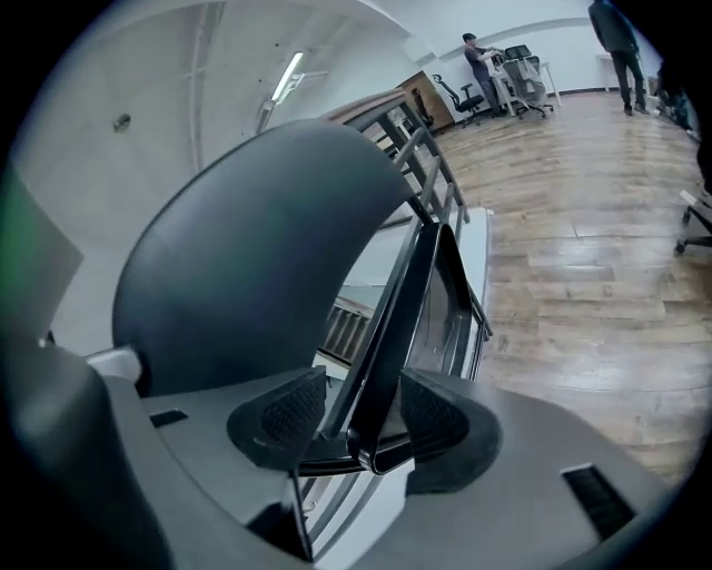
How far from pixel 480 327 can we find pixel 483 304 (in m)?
0.216

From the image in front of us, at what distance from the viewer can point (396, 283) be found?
0.443 m

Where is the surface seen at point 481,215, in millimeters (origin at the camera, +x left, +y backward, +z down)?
(-855, -985, -488)

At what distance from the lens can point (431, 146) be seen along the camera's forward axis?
0.698 metres

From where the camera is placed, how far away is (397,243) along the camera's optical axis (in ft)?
4.640

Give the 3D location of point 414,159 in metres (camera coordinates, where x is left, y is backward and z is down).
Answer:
(-0.320, -0.826, -0.731)

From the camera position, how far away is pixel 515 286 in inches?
27.22

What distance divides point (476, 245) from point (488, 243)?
0.447 feet

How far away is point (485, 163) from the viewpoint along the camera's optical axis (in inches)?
52.88

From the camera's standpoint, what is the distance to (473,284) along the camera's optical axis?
792 mm

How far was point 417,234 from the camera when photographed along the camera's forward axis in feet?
1.641

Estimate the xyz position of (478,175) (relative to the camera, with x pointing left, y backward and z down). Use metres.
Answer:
(-1.212, -1.318, -1.113)

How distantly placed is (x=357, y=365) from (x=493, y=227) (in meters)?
1.246

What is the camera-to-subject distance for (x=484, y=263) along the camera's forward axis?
813 millimetres

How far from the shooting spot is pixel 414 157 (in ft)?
2.674
